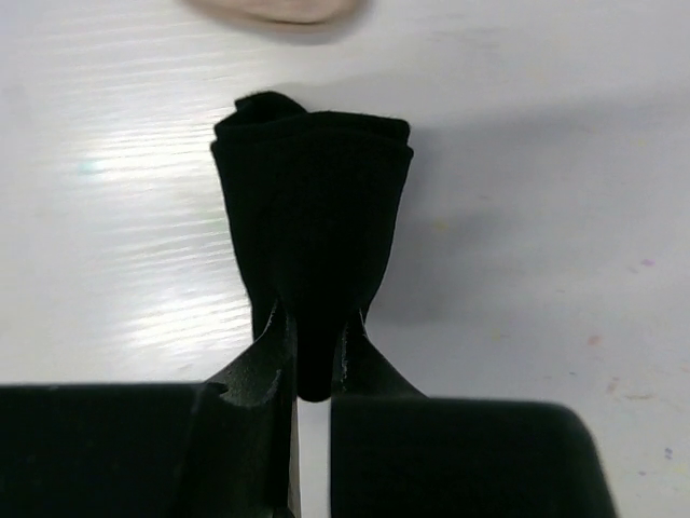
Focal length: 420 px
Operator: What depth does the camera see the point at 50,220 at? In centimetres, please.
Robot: 17.1
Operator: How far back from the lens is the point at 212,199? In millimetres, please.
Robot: 172
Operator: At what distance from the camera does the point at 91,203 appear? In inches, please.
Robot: 6.7
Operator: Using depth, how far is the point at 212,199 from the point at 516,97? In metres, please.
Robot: 0.130
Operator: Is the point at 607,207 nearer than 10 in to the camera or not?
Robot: yes
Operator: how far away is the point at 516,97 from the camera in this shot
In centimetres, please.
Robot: 16.9
